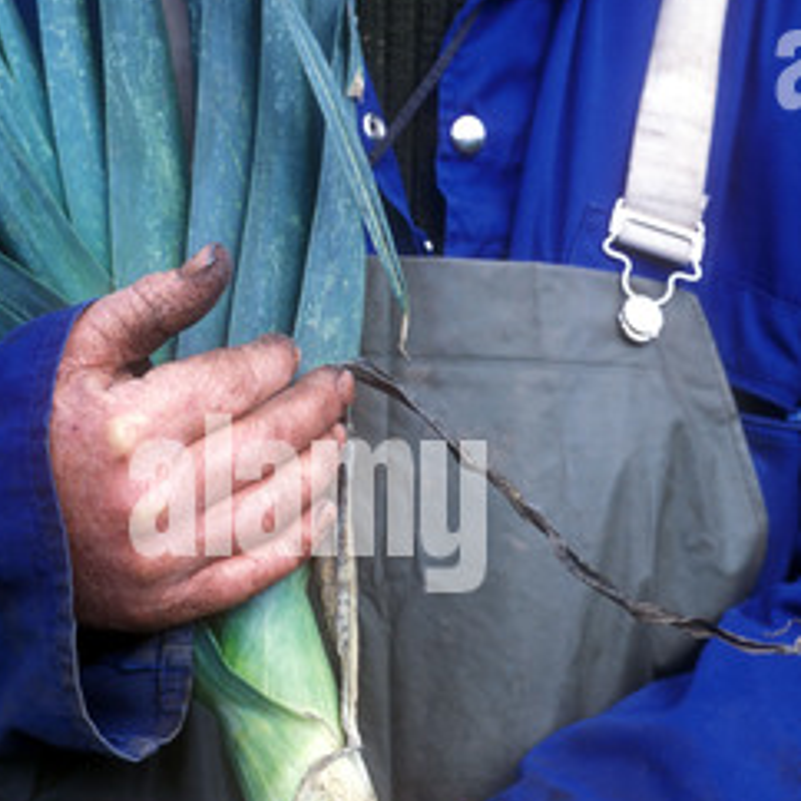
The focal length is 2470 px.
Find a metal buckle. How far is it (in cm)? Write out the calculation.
Location: (660, 249)
Edge pixels: (643, 342), (653, 216)
Size in pixels = √((653 − 643)² + (342 − 216)²) = 126 px
Physical size ≈ 5.5 cm
Depth = focal length × physical size / size in pixels = 2470 × 5.5 / 126 = 107.8 cm
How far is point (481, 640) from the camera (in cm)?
106.9
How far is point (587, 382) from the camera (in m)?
1.079
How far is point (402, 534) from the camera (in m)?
1.072
